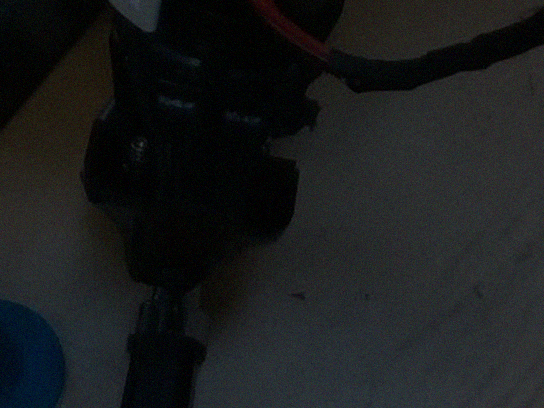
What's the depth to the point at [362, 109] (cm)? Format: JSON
{"estimate_cm": 38}
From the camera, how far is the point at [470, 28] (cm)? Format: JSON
{"estimate_cm": 39}
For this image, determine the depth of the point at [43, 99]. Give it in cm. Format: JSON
{"estimate_cm": 38}
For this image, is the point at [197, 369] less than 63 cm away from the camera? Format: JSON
{"estimate": true}
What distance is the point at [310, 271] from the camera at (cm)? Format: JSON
{"estimate_cm": 35}
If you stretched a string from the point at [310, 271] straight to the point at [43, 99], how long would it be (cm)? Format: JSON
{"estimate_cm": 12}
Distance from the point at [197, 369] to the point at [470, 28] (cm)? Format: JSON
{"estimate_cm": 17}
